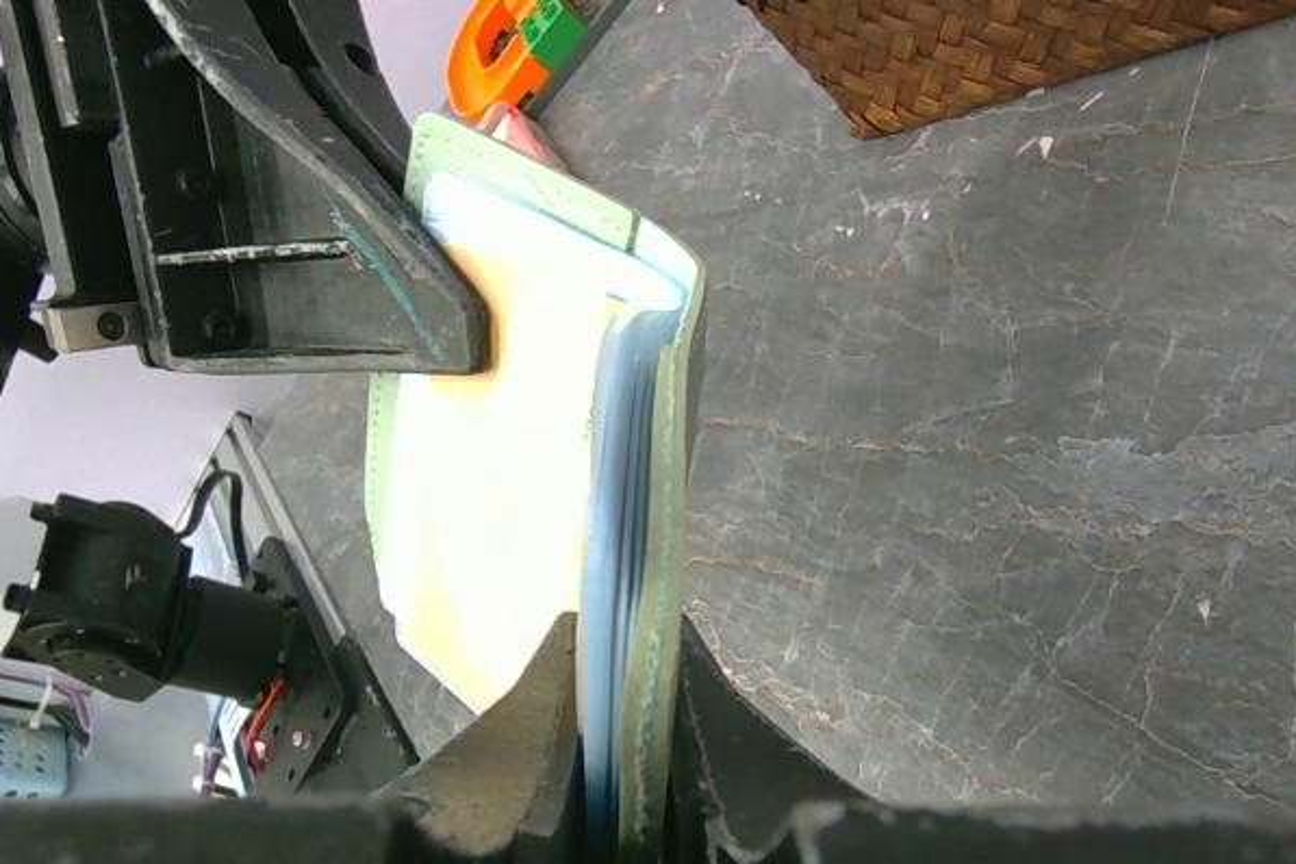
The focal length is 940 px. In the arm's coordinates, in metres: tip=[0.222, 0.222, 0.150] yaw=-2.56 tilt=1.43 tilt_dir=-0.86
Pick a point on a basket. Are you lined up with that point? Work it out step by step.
Basket: at (912, 59)
Spot straight below the gripper: (1009, 779)
Offset right in the image: about 0.027 m (as if seen from straight overhead; perspective puts the point's pixel left of the landing spot)
Offset up in the image: about 0.224 m
Image right, in the arm's axes = (cos(yaw), sin(yaw)) = (cos(-2.56), sin(-2.56)) = (-0.836, -0.549)
Image up, in the arm's axes = (-sin(yaw), cos(yaw)) = (0.549, -0.836)
Move = offset right * image right + offset up * image up = 0.027 * (-0.836, -0.549) + 0.224 * (0.549, -0.836) = (0.100, -0.202) m
New position = tip + move = (0.222, 0.222) + (0.100, -0.202) = (0.322, 0.020) m
Length of the move = sqrt(0.100^2 + (-0.202)^2) = 0.225 m
Lined up (within 0.02 m)? 0.225 >= 0.02, so no
